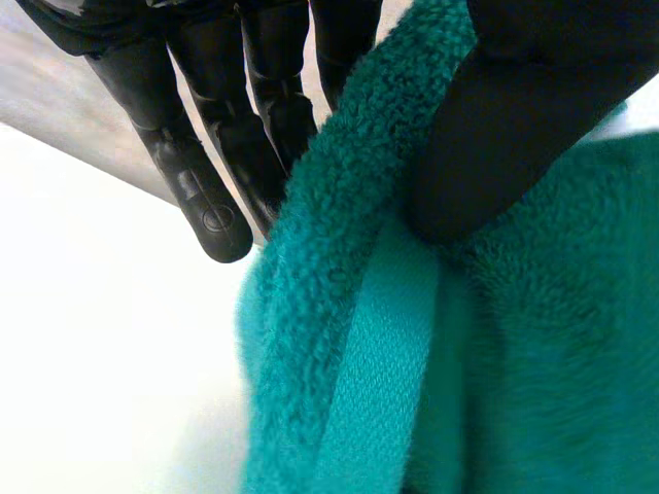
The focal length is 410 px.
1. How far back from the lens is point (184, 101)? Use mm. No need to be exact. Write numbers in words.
Four hundred fifty-three millimetres.
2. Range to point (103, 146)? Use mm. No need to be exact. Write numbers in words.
Four hundred fifty-two millimetres.
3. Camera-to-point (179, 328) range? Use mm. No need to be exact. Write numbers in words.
Three hundred ninety-six millimetres.
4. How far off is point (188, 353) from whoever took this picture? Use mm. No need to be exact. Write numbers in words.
Three hundred ninety-six millimetres.
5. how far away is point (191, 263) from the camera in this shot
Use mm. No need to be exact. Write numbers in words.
Four hundred thirteen millimetres.
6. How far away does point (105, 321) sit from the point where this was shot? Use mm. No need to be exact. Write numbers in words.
Three hundred seventy-six millimetres.
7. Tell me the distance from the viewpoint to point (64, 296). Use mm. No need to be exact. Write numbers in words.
Three hundred sixty-nine millimetres.
